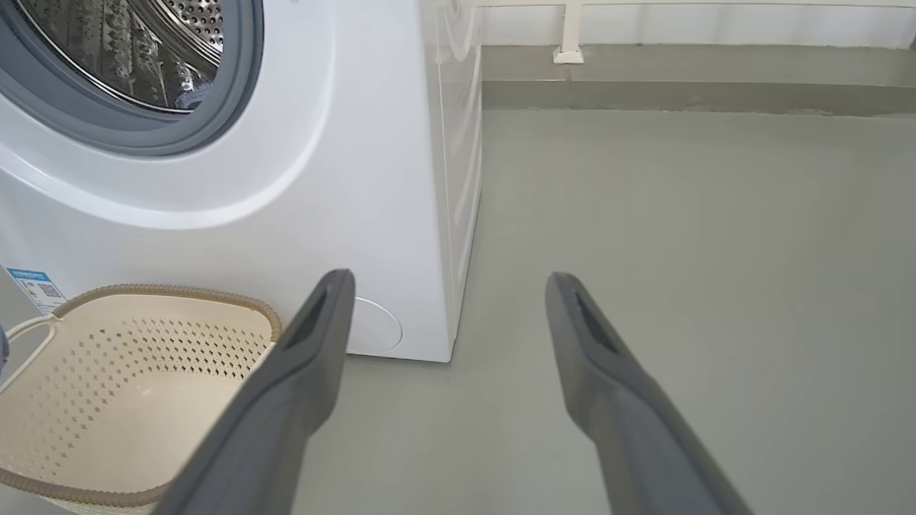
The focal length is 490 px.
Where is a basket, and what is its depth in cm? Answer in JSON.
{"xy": [108, 406], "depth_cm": 55.8}
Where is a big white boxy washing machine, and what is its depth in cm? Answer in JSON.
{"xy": [91, 30], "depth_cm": 53.7}
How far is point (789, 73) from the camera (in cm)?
102.5
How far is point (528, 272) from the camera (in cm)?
69.2
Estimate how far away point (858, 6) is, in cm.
95.6
